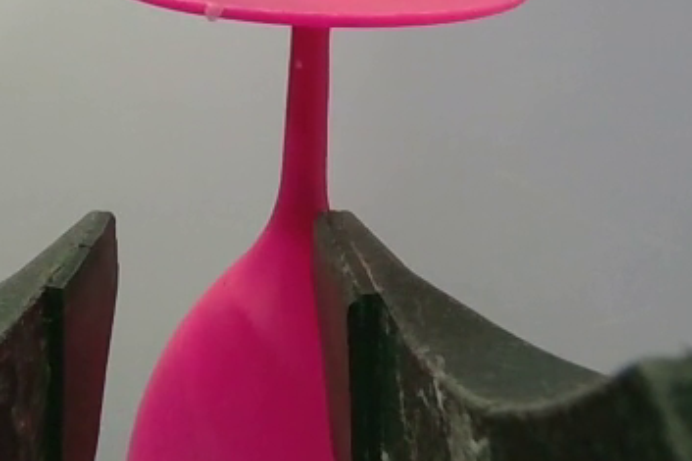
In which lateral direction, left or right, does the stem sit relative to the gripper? right
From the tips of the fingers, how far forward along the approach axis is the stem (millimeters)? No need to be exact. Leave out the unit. 18
